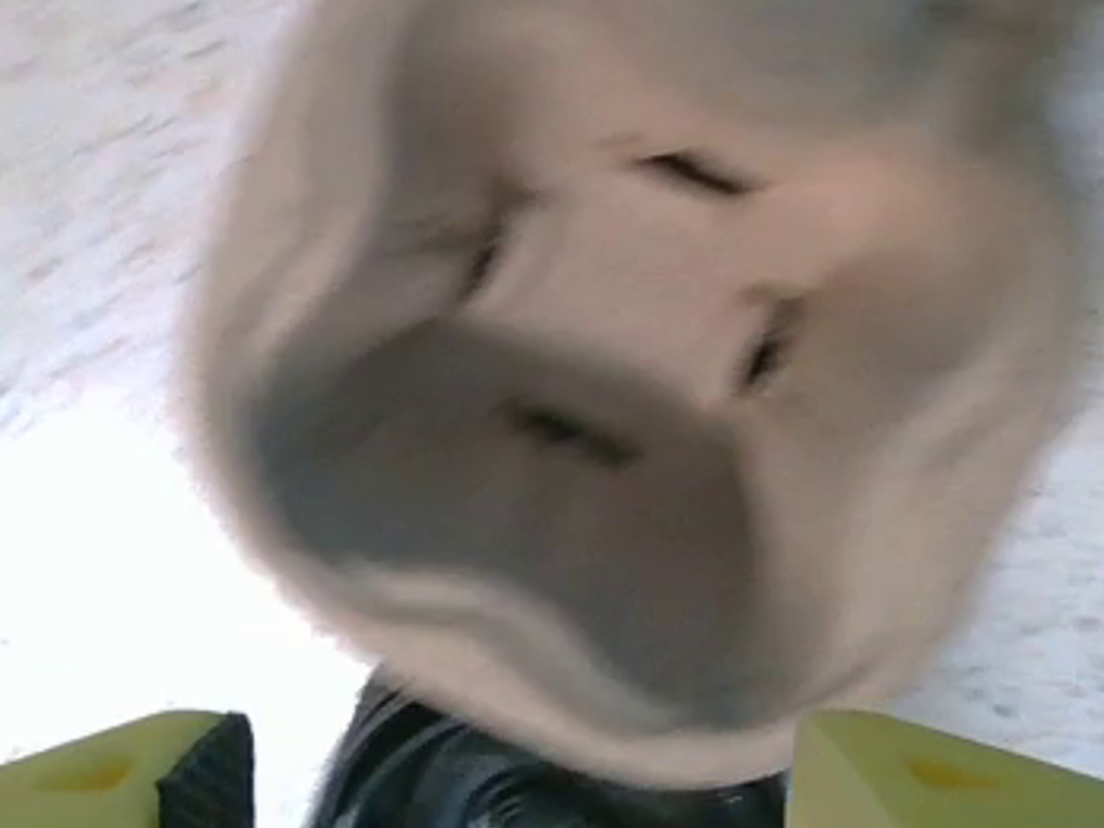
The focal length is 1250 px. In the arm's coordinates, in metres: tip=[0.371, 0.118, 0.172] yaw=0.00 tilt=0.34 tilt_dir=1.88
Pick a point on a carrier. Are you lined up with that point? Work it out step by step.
Carrier: at (648, 264)
Spot straight below the gripper: (579, 432)
Offset right in the image ≈ 0.011 m
Offset up in the image ≈ 0.027 m
Image right, in the arm's axes = (cos(yaw), sin(yaw)) = (cos(0.00), sin(0.00)) = (1.000, 0.000)
Image up, in the arm's axes = (-sin(yaw), cos(yaw)) = (0.000, 1.000)
Move = offset right × image right + offset up × image up = 0.011 × (1.000, 0.000) + 0.027 × (0.000, 1.000) = (0.011, 0.027) m
Target = tip + move = (0.371, 0.118) + (0.011, 0.027) = (0.382, 0.145) m
Length of the move = √(0.011² + 0.027²) = 0.029 m
Lined up (within 0.02 m)? 0.029 ≥ 0.02, so no
